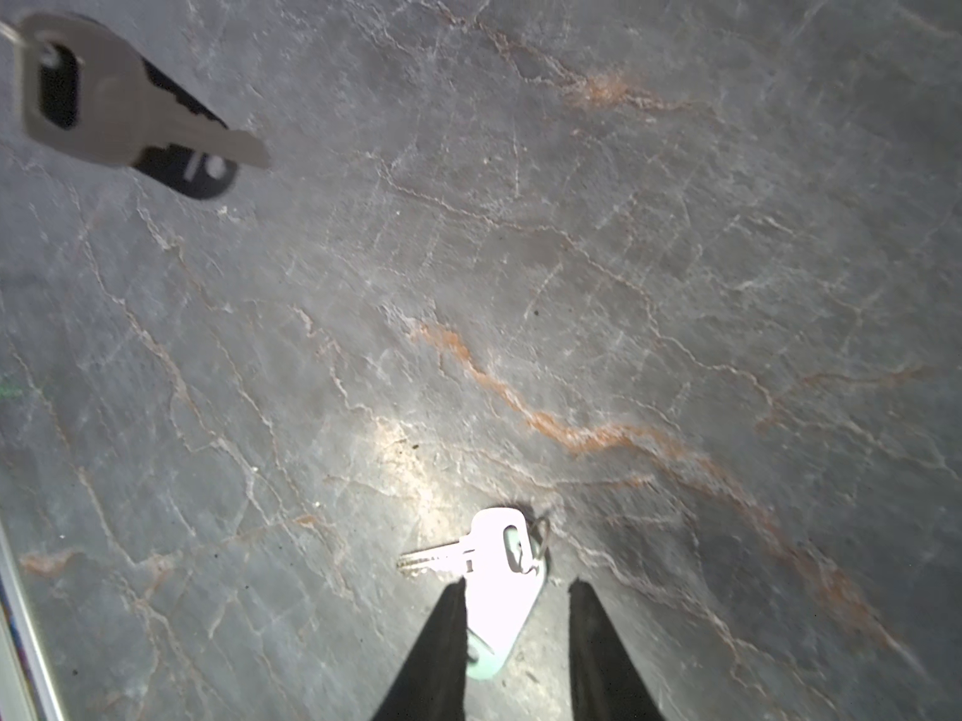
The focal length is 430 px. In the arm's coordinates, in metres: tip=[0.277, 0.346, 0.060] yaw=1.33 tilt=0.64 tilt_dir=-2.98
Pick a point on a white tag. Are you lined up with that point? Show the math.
White tag: pixel (500, 577)
Where the gripper would land if lowered straight down: (552, 545)
Error right in the image ≈ -0.018 m
Error up in the image ≈ -0.012 m
Image right, in the arm's axes = (cos(yaw), sin(yaw)) = (cos(1.33), sin(1.33)) = (0.238, 0.971)
Image up, in the arm's axes = (-sin(yaw), cos(yaw)) = (-0.971, 0.238)
Move = error right * image right + error up * image up = -0.018 * (0.238, 0.971) + (-0.012) * (-0.971, 0.238) = (0.007, -0.020) m
Target = tip + move = (0.277, 0.346) + (0.007, -0.020) = (0.284, 0.326) m
Length of the move = sqrt(0.007^2 + (-0.020)^2) = 0.021 m
Lined up (within 0.02 m)? 0.021 >= 0.02, so no
